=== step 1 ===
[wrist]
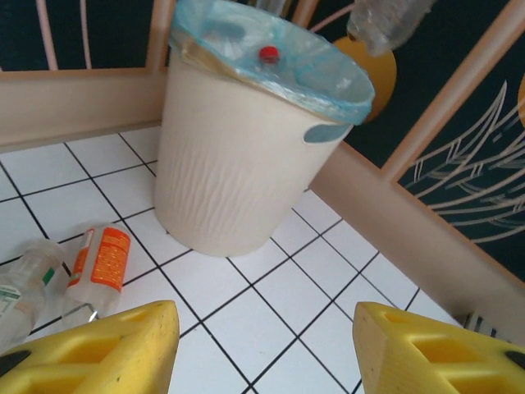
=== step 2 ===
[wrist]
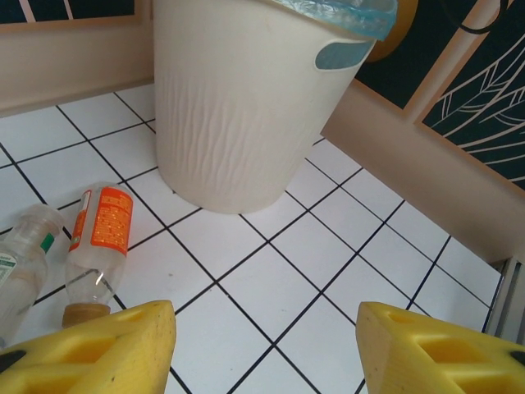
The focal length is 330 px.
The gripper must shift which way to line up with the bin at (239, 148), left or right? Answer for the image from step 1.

left

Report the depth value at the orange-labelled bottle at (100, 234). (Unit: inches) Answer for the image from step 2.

13 inches

